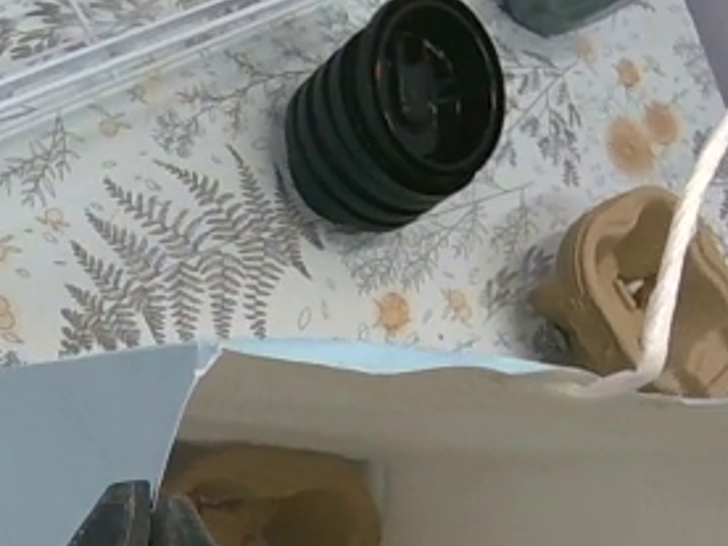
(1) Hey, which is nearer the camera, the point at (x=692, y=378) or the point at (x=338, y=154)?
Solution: The point at (x=338, y=154).
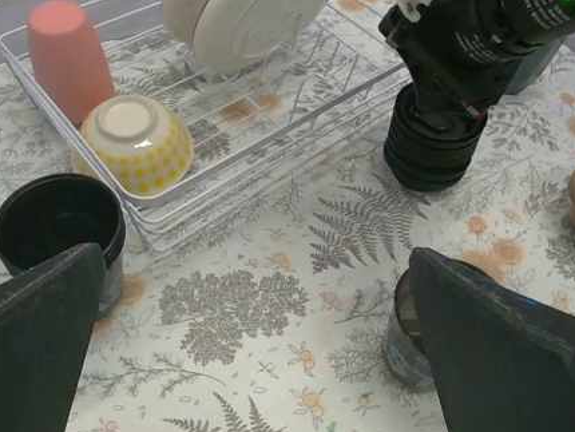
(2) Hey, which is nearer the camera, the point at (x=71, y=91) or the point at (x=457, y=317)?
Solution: The point at (x=457, y=317).
